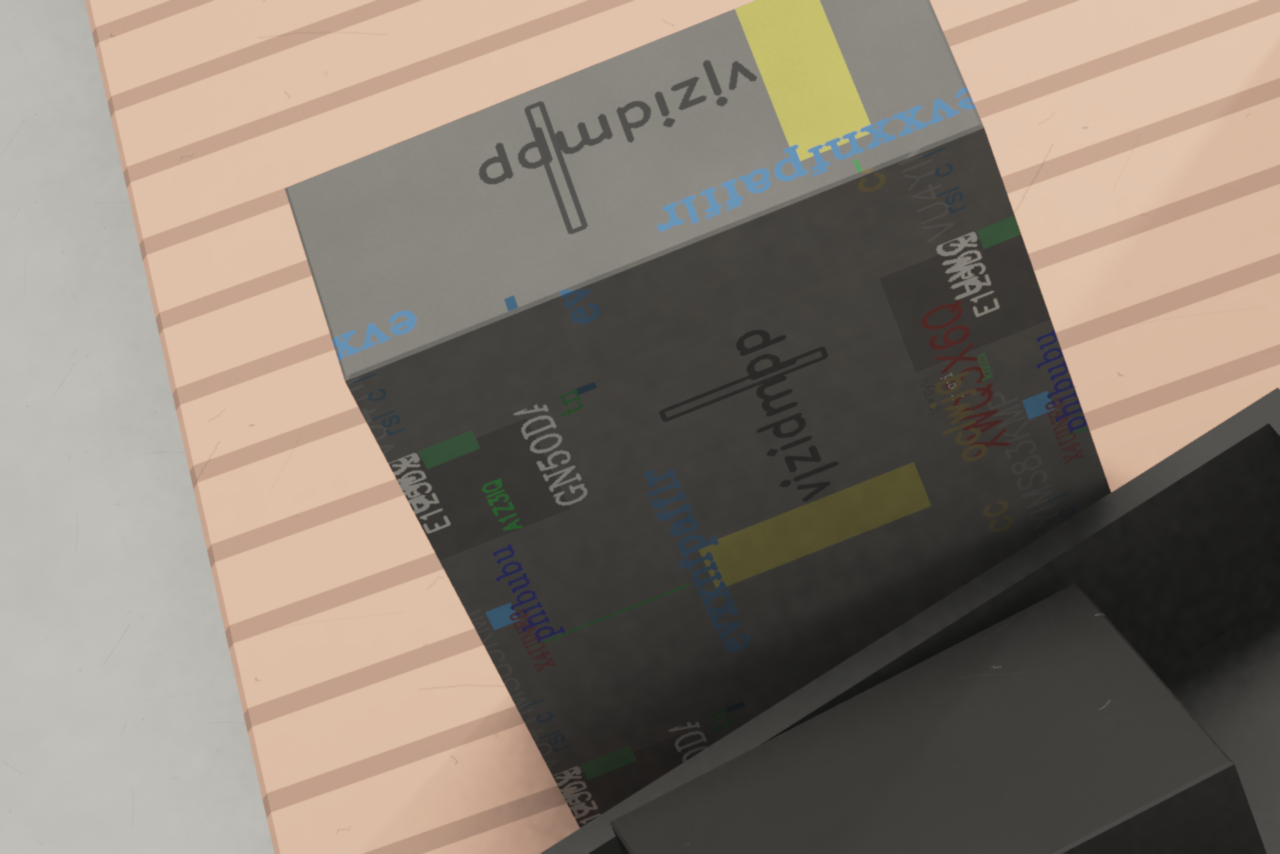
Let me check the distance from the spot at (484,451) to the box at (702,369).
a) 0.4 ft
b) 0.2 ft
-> b
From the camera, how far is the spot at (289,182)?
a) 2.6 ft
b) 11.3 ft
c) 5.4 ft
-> c
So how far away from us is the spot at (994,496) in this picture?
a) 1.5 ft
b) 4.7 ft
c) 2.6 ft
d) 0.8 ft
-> b
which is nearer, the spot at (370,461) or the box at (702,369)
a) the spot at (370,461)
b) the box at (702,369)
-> b
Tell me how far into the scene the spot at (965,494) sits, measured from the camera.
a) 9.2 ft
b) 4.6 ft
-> b
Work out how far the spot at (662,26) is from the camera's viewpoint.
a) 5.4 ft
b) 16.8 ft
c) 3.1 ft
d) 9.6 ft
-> a
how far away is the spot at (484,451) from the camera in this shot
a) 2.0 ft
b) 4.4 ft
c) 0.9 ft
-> b
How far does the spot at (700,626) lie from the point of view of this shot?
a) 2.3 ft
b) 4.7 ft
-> b
